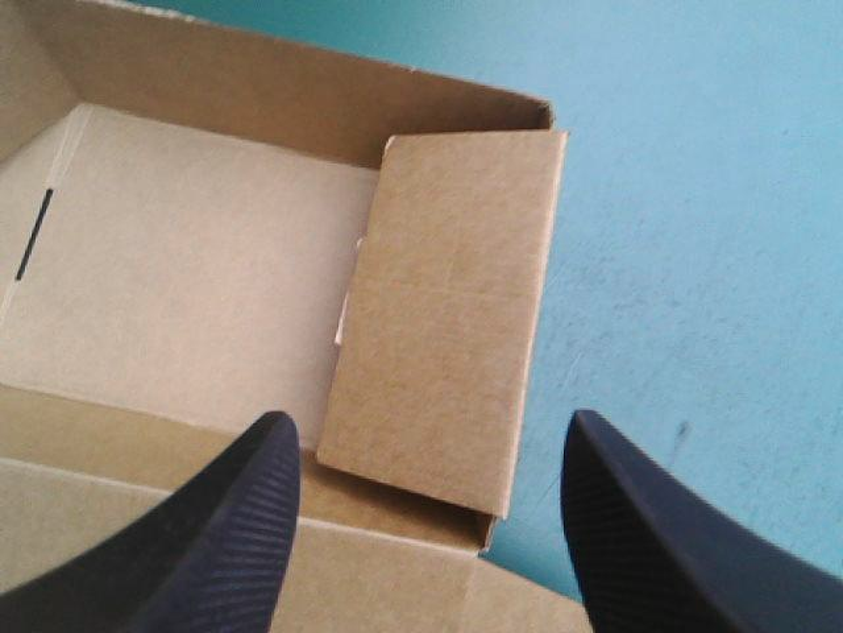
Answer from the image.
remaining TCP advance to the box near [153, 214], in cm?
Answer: 27.0cm.
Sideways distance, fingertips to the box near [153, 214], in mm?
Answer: Left: 159mm.
